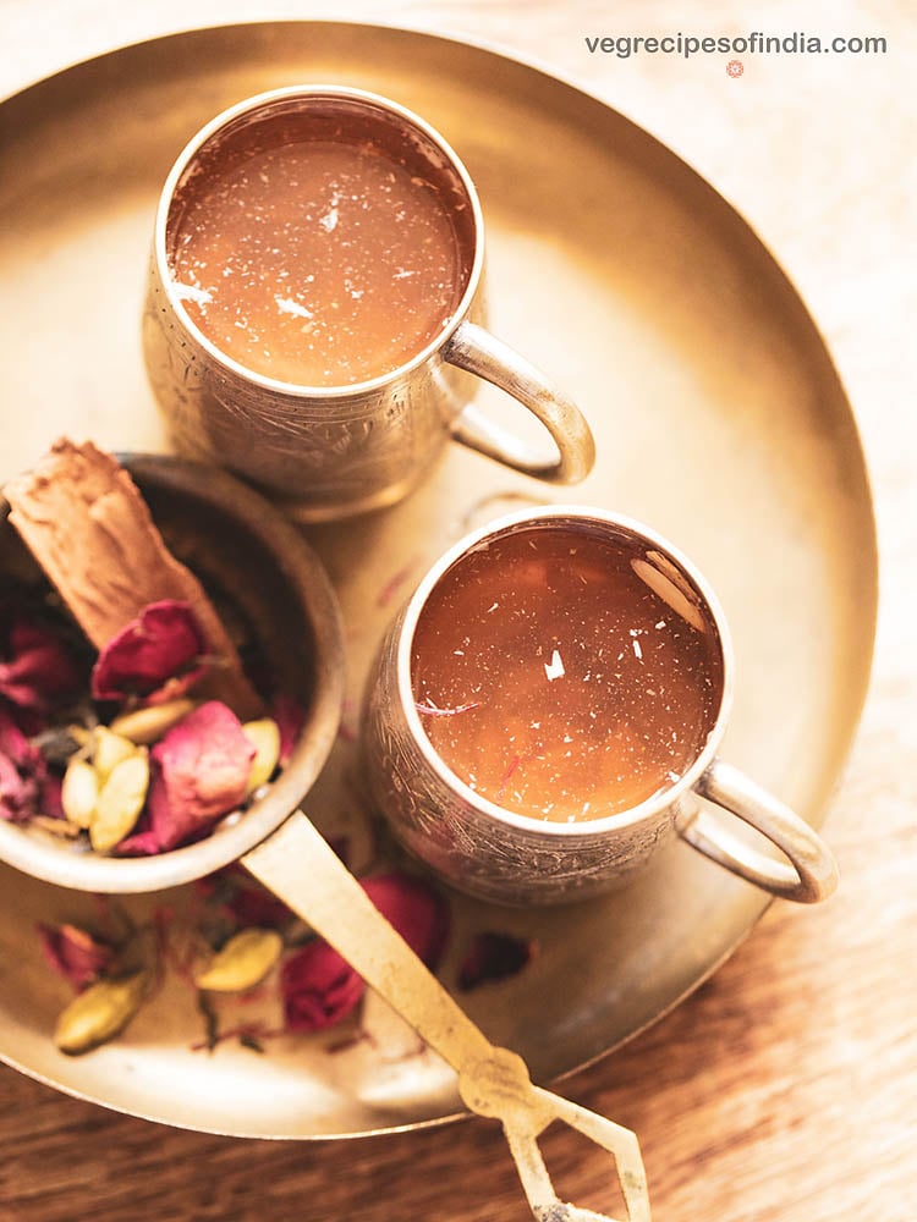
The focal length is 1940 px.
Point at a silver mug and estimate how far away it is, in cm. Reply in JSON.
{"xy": [591, 843], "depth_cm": 35.8}
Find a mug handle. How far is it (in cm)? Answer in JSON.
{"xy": [532, 397], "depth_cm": 37.1}
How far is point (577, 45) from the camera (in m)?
0.457
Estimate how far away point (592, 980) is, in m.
0.420
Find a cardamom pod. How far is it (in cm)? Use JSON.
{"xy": [120, 802], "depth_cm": 39.1}
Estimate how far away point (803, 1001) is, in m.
0.450
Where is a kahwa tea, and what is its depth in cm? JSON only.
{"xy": [566, 672], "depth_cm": 37.2}
